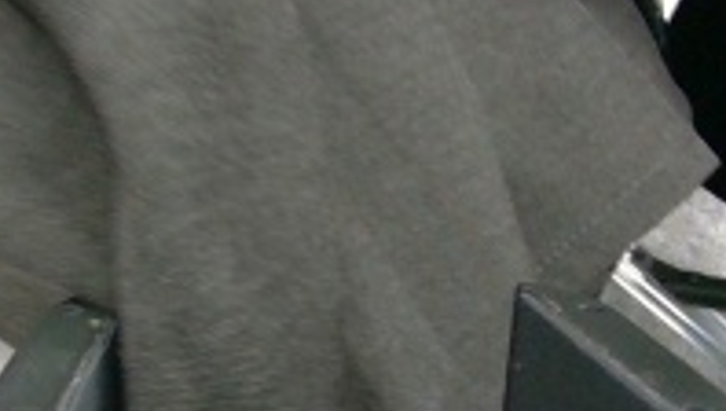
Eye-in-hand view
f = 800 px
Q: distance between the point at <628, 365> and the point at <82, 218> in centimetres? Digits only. 8.6
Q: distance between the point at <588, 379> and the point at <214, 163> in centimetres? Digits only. 5.4
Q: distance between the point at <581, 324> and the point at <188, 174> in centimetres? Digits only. 5.2
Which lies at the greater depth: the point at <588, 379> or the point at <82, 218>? point at <82, 218>
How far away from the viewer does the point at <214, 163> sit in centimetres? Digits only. 10.8
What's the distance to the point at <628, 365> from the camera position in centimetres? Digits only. 8.6
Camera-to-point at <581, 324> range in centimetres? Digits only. 9.4
